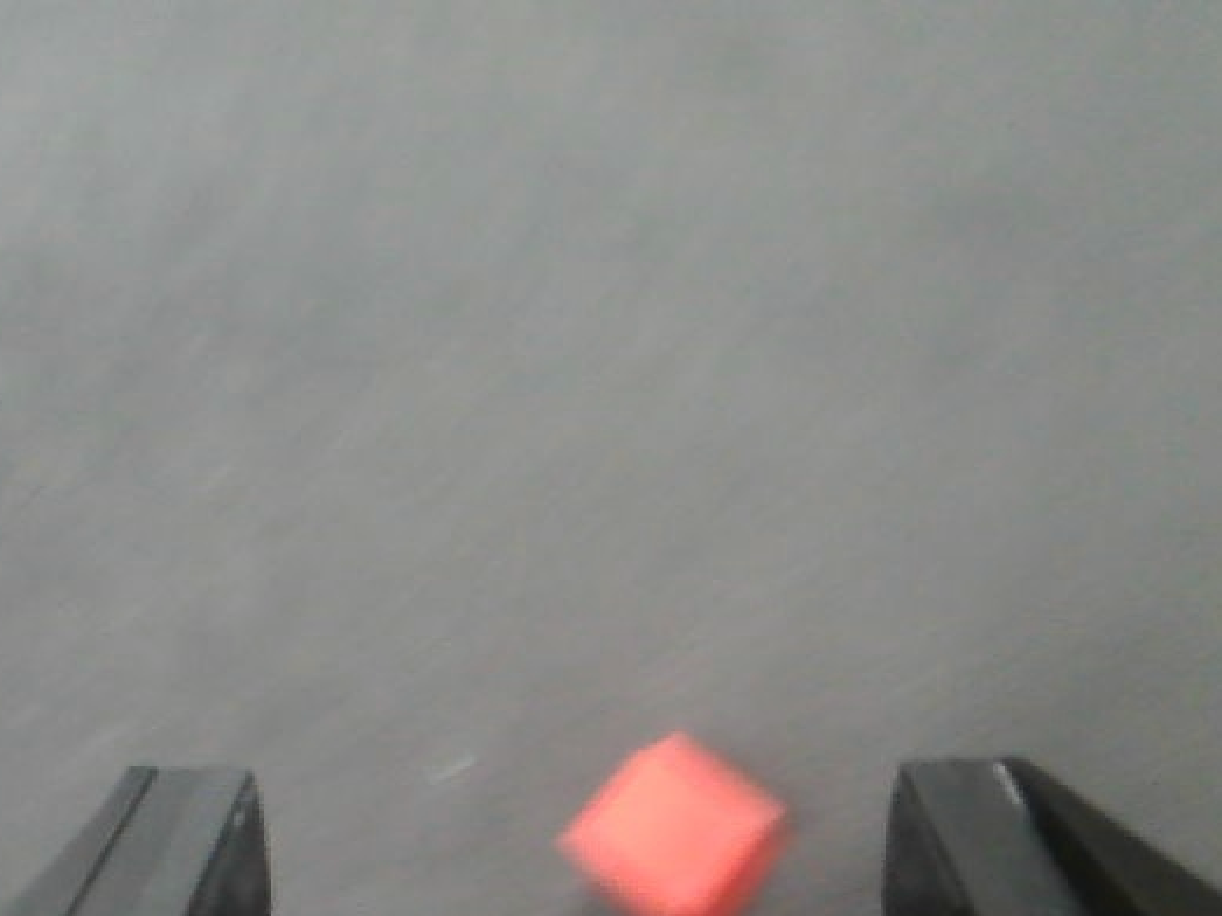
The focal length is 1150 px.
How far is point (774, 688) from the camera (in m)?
0.348
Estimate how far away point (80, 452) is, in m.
0.440
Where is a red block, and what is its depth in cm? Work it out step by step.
Pixel: (681, 840)
Opposite edges: (611, 778), (749, 900)
Size in the image = sqrt((749 - 611)^2 + (900 - 778)^2) = 184 px
Physical size: about 5.0 cm
Distance = focal length * physical size / size in the image = 1150 * 5.0 / 184 = 31.2 cm
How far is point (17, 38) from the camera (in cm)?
60.2
